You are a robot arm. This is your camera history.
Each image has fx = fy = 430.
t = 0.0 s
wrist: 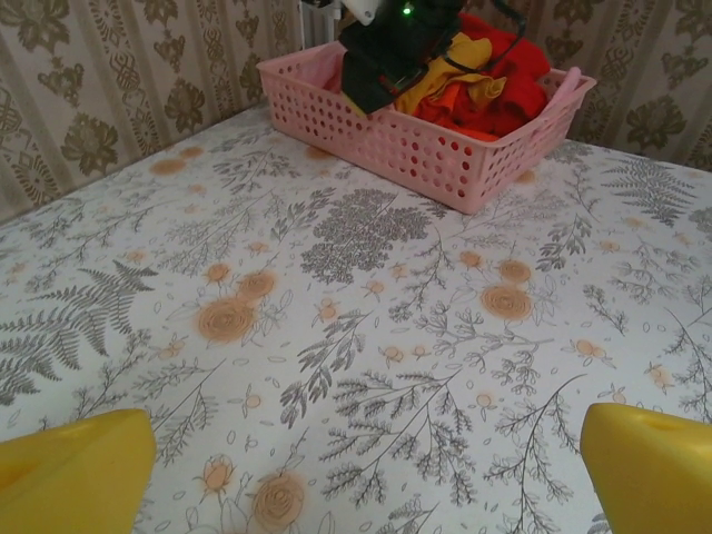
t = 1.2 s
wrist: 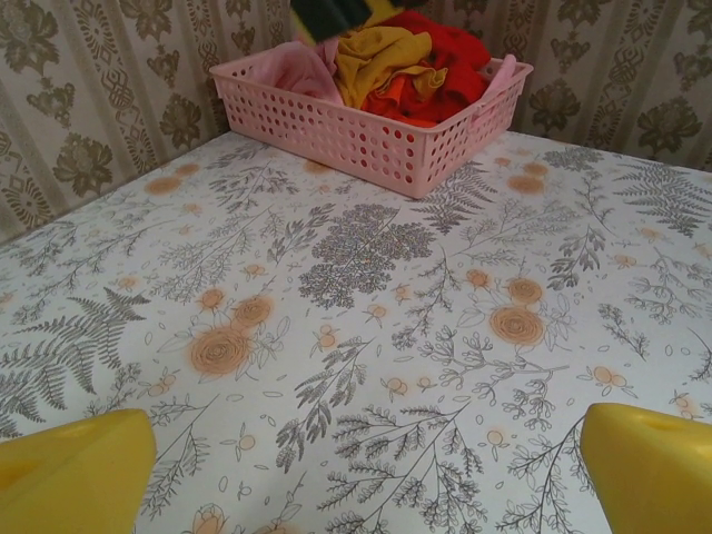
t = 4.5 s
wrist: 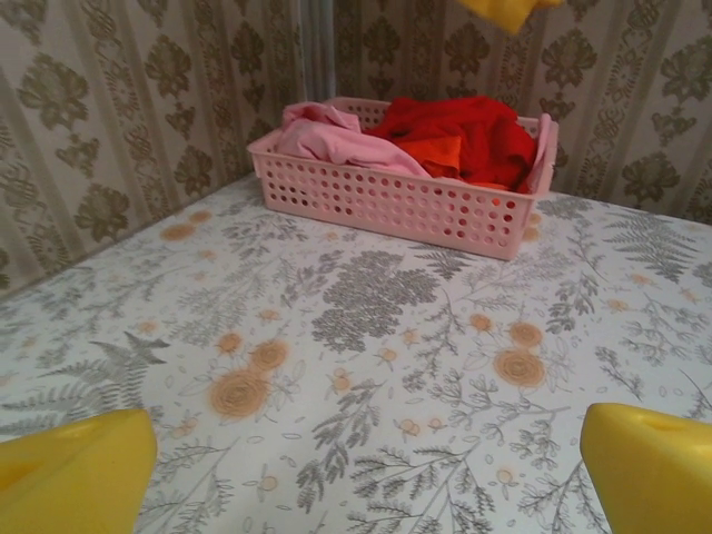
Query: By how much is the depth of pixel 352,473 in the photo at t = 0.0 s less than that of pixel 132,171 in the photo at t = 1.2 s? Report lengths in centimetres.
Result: 29.6 cm
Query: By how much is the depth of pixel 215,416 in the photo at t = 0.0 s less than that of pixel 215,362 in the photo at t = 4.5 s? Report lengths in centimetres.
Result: 8.4 cm
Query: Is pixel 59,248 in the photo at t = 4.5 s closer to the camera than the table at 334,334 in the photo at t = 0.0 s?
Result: No
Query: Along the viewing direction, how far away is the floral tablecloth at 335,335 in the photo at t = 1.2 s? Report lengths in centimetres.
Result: 32.0 cm
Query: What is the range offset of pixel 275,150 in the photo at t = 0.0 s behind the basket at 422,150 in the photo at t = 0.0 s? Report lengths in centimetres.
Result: 11.1 cm
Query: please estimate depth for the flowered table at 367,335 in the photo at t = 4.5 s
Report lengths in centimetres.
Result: 37.5 cm
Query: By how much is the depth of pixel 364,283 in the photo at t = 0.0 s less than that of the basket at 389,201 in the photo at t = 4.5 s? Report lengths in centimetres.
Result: 12.1 cm
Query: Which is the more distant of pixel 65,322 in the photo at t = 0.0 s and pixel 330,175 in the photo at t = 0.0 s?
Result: Pixel 330,175 in the photo at t = 0.0 s
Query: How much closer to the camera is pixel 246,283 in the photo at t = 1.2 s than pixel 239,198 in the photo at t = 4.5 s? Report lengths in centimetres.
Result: 22.3 cm
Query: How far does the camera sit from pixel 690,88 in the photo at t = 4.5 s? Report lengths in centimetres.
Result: 51.2 cm
